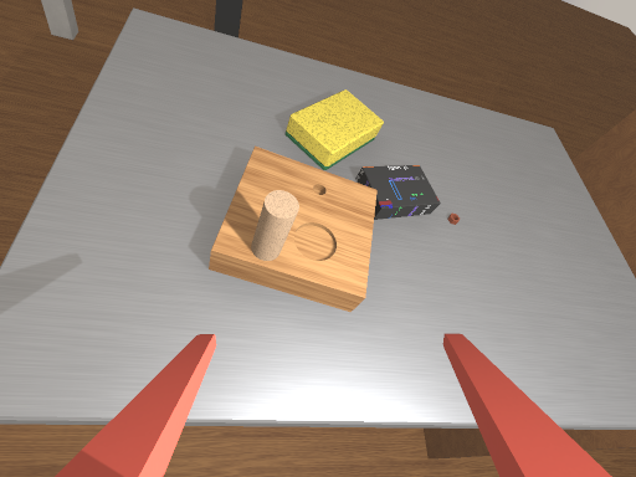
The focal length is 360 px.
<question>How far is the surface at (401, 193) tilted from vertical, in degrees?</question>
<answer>90</answer>
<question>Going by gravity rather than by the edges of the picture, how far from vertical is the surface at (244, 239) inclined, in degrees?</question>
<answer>89</answer>
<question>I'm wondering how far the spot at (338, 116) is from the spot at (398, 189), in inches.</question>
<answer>4.8</answer>
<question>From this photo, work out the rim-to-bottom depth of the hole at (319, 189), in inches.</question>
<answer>0.4</answer>
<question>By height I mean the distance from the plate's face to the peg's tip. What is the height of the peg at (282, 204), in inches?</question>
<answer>2.6</answer>
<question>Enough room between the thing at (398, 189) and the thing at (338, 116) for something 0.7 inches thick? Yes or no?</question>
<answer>yes</answer>
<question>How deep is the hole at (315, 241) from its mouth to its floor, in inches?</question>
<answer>0.2</answer>
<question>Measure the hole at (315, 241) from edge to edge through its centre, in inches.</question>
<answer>1.7</answer>
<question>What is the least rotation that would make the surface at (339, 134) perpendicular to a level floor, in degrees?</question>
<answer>90</answer>
